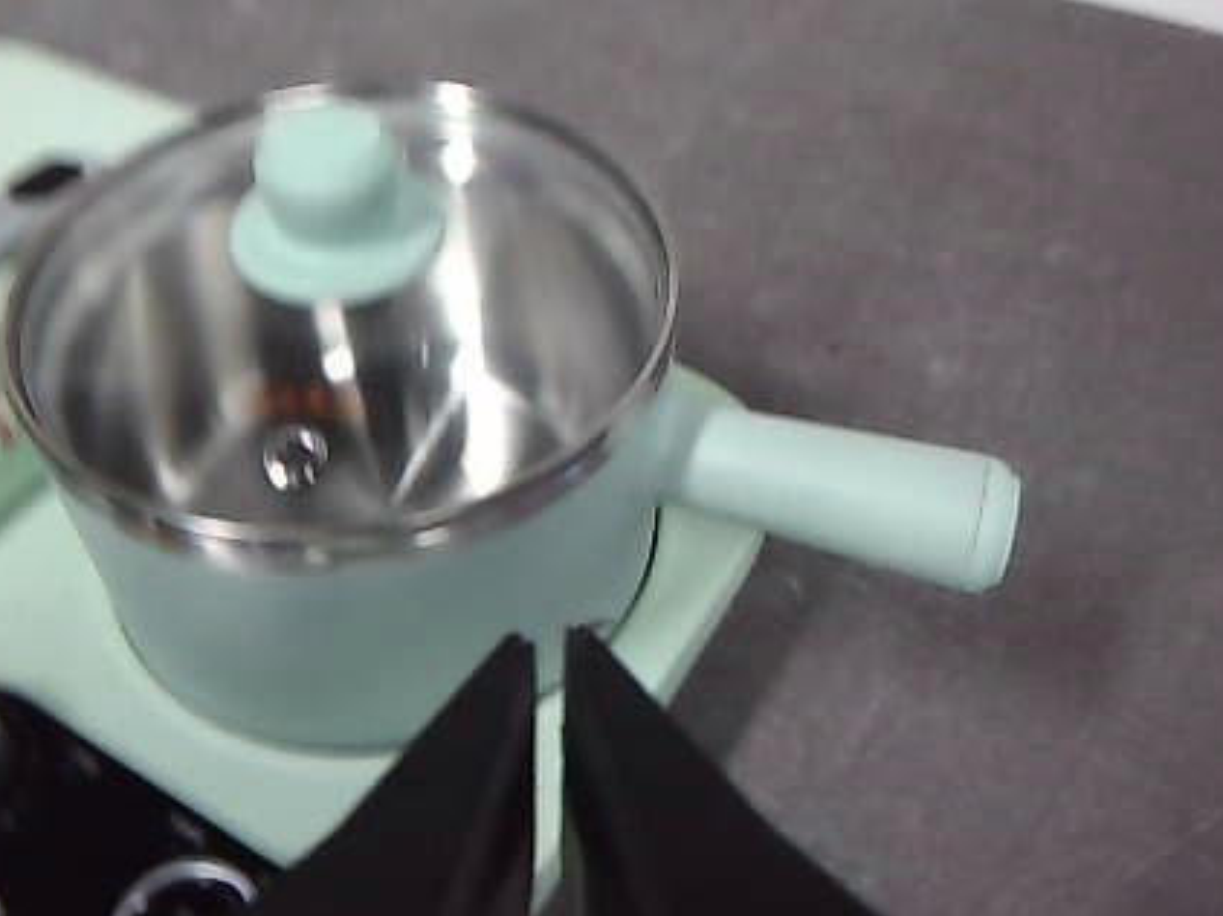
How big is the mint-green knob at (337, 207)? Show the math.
Real span ≈ 4.4 cm
Endpoints: (337, 102), (337, 300)
Span in pixels = 300 - 102 = 198 px
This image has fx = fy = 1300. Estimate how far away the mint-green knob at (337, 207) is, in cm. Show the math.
Distance = focal length * real span / span in pixels = 1300 * 4.4 / 198 = 28.9 cm
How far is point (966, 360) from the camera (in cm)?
49.3
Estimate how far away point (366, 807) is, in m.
0.089
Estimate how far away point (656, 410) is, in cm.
30.4
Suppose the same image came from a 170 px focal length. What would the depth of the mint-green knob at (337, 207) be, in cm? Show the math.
Distance = focal length * real span / span in pixels = 170 * 4.4 / 198 = 3.8 cm
